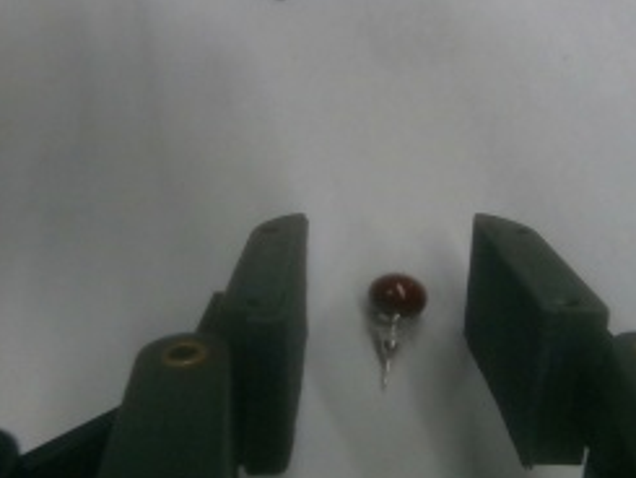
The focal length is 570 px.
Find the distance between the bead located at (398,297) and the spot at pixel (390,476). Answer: 3.2 centimeters.
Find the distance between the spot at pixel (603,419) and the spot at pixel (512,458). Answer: 4.3 centimeters.
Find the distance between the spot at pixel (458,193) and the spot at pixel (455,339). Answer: 3.5 centimeters.
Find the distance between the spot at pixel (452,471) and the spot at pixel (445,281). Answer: 3.7 centimeters.
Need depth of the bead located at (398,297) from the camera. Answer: 10.9 centimeters.
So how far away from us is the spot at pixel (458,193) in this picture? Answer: 12.8 centimeters.
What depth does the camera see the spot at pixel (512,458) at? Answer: 9.9 centimeters.
